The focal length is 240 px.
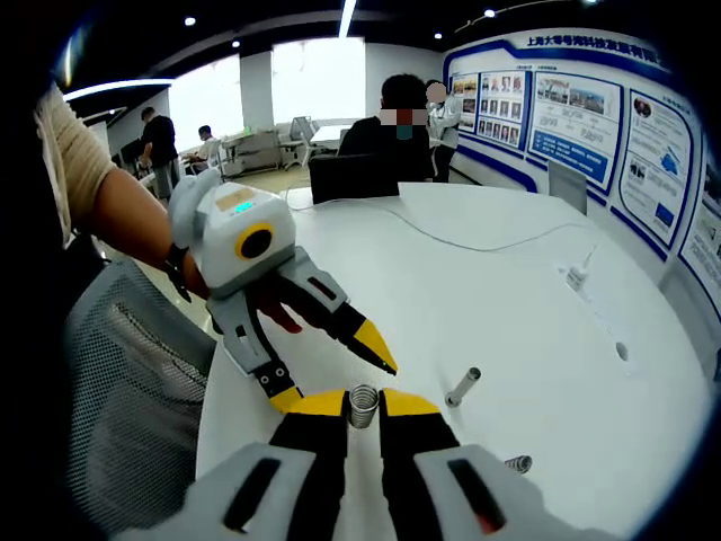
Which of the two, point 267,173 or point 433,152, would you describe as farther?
point 267,173

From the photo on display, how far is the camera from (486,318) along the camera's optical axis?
27.8 centimetres

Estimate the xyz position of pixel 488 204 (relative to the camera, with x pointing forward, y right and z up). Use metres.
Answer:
(0.585, 0.348, 0.211)

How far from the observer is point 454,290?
0.319m

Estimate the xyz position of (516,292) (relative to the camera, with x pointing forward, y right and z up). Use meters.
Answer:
(0.313, 0.233, -0.020)

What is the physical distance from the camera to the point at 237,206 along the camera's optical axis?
0.134m

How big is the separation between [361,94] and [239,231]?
4.567 meters

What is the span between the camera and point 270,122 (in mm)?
3423

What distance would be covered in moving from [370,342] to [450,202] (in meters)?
0.521

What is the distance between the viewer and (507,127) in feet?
7.005

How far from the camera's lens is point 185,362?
0.695ft

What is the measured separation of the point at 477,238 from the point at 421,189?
281 mm

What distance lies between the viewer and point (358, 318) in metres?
0.182

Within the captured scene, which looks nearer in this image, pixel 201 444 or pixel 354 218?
pixel 201 444

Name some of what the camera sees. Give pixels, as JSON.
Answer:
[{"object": "spring", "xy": [361, 404]}]

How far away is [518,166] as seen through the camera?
2.176m

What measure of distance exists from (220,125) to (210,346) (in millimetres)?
4845

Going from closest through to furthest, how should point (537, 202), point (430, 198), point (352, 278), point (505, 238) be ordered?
point (352, 278) < point (505, 238) < point (430, 198) < point (537, 202)
